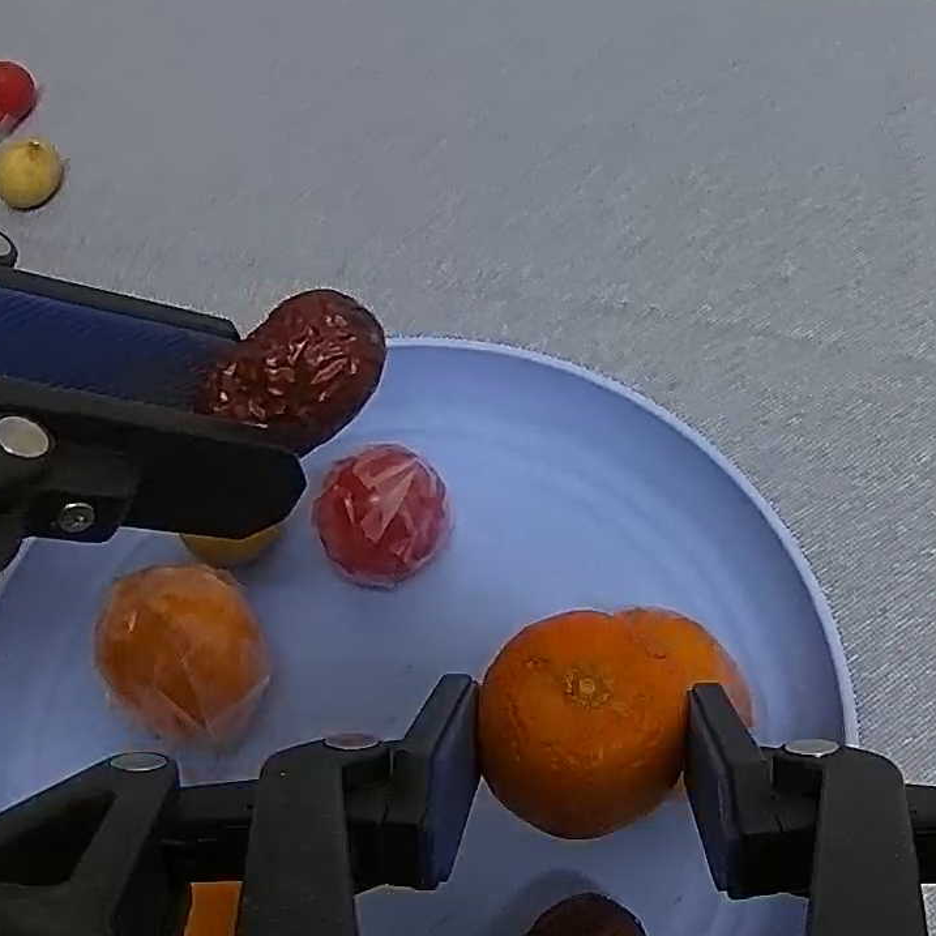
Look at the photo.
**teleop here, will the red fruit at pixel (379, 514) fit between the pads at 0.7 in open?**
no

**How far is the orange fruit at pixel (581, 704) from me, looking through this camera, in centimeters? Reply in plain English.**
The distance from the camera to the orange fruit at pixel (581, 704) is 13.5 cm.

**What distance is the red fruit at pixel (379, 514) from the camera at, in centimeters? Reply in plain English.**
Along the camera's viewing axis, the red fruit at pixel (379, 514) is 21.3 cm out.

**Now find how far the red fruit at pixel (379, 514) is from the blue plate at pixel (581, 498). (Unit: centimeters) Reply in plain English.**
The distance separating the blue plate at pixel (581, 498) and the red fruit at pixel (379, 514) is roughly 4.9 cm.

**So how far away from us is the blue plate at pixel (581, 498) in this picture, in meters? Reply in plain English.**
The distance from the camera to the blue plate at pixel (581, 498) is 0.234 m.

